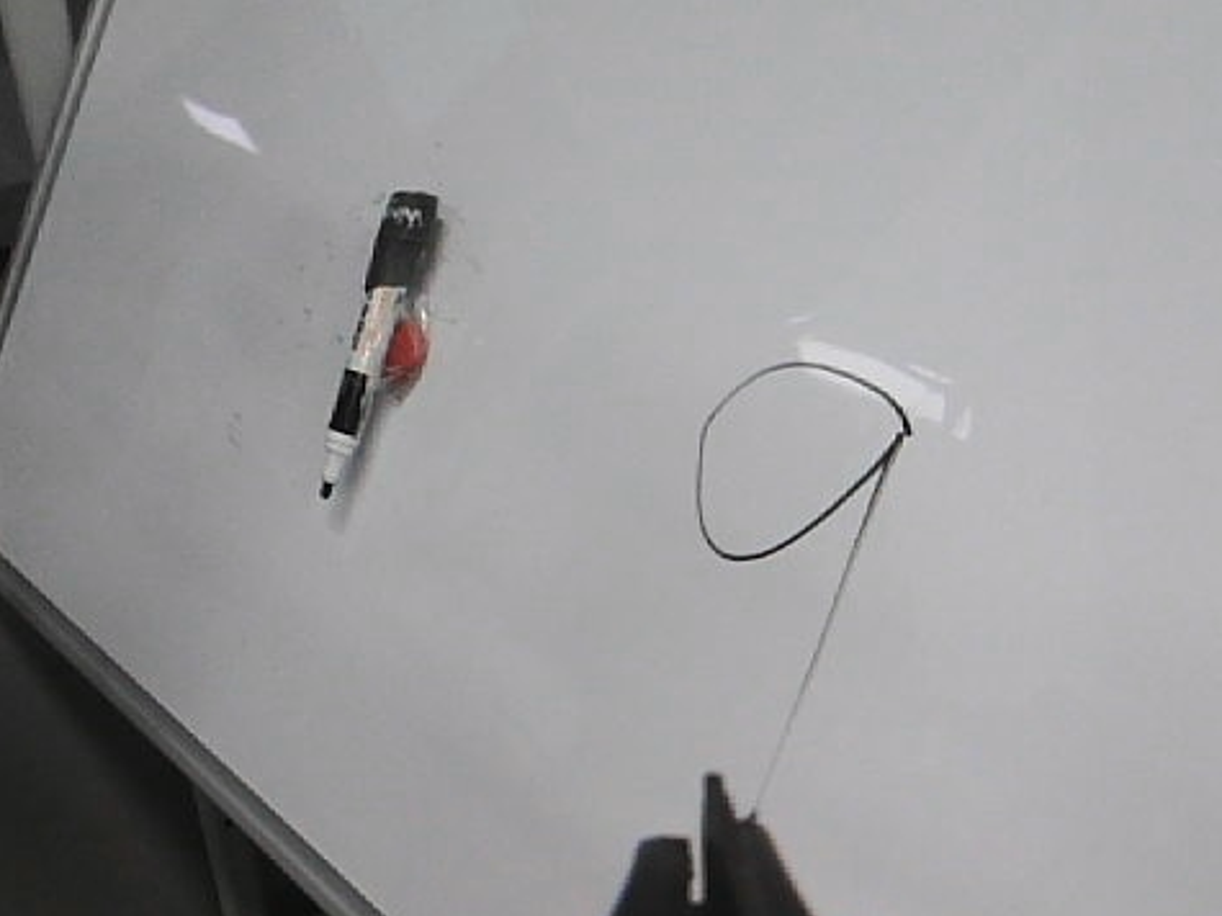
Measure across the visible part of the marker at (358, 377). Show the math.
Actual size ≈ 14.4 cm
Endpoints: (319, 496), (419, 193)
Size in pixels = √((419 - 319)² + (496 - 193)²) = 319 px
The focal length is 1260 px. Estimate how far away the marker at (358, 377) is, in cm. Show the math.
Distance = focal length × actual size / size in pixels = 1260 × 14.4 / 319 = 56.9 cm
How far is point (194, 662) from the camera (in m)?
0.655
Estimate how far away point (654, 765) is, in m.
0.481
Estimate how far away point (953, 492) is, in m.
0.422
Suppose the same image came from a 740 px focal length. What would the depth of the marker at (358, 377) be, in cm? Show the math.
Distance = focal length × actual size / size in pixels = 740 × 14.4 / 319 = 33.4 cm
